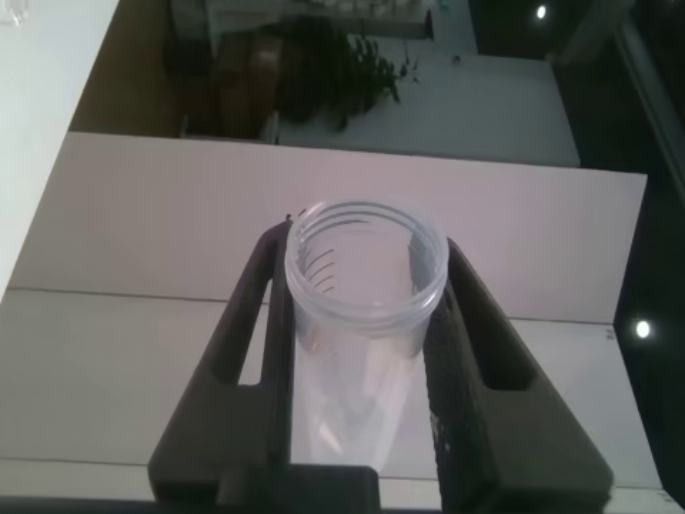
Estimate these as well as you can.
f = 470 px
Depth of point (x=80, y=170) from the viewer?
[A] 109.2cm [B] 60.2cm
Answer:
A
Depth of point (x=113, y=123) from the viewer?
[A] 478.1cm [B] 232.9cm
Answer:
B
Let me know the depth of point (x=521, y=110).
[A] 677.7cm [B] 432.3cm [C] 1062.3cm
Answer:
B
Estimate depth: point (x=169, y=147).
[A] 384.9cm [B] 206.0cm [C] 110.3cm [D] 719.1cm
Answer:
C
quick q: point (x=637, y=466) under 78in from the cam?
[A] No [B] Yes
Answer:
B
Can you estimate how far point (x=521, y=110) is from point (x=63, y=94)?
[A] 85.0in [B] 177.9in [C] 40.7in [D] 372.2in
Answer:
B
